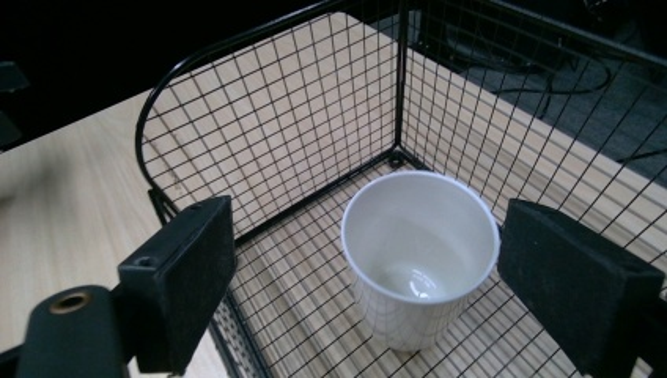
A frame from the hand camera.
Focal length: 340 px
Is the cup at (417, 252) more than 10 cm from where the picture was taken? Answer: yep
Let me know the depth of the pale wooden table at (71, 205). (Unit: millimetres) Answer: Roughly 344 mm.
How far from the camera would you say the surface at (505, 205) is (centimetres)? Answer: Looks like 29.2 cm.
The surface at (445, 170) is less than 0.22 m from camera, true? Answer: nope
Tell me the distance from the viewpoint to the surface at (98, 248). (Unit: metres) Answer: 0.310 m, roughly.
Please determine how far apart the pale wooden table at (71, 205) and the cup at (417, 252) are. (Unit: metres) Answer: Roughly 0.342 m.
